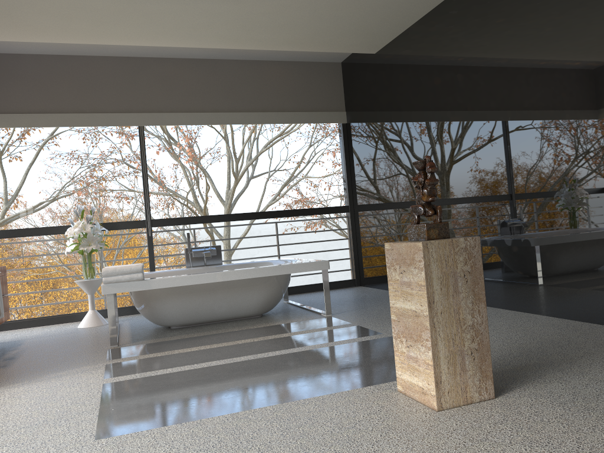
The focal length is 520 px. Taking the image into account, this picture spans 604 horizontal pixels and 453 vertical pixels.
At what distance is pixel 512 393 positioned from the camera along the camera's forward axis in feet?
7.51

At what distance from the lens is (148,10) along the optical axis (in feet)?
14.7

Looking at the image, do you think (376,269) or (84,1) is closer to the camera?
(84,1)

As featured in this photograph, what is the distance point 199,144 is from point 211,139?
211 millimetres

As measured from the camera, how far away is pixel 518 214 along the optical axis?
4096 mm

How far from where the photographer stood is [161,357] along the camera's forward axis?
3.61 meters

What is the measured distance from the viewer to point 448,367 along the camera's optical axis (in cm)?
217

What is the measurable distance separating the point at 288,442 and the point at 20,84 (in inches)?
211

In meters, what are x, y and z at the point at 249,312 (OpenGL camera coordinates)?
(-0.50, -0.86, -4.92)

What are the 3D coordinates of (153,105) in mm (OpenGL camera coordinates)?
(-1753, 1363, -6179)

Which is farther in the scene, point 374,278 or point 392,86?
point 374,278

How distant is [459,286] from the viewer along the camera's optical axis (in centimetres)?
220

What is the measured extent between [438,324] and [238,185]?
20.8 feet

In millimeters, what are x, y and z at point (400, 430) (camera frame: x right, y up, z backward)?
(372, -793, -1983)

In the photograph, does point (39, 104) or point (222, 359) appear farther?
point (39, 104)

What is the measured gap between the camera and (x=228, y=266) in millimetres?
5647

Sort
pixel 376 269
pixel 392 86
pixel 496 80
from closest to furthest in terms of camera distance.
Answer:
pixel 496 80 < pixel 392 86 < pixel 376 269

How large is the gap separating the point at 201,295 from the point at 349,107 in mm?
3446

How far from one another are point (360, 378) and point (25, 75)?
5.13m

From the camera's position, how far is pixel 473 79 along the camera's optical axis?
14.7ft

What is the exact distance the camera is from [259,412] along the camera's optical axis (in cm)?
232

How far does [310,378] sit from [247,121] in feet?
14.3

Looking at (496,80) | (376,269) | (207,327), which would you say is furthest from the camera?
(376,269)
